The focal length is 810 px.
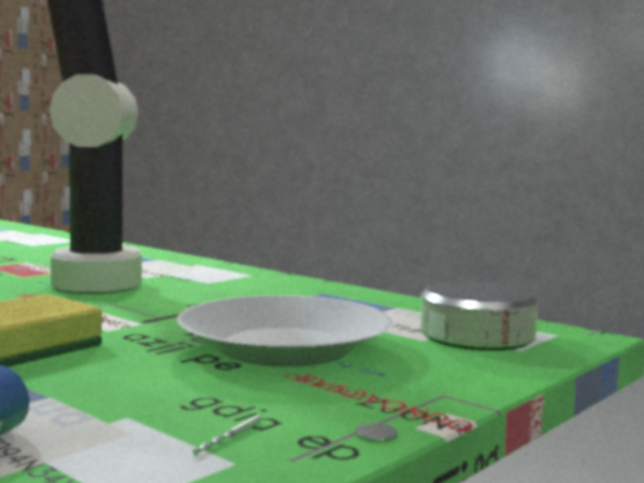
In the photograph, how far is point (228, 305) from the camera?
2.036 ft

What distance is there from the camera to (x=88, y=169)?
2.402 feet

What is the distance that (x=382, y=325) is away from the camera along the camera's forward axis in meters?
0.567

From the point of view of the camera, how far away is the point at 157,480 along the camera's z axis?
0.358m

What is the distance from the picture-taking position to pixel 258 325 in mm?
614

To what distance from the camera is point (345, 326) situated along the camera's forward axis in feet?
1.976

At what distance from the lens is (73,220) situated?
745mm

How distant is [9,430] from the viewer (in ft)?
1.312
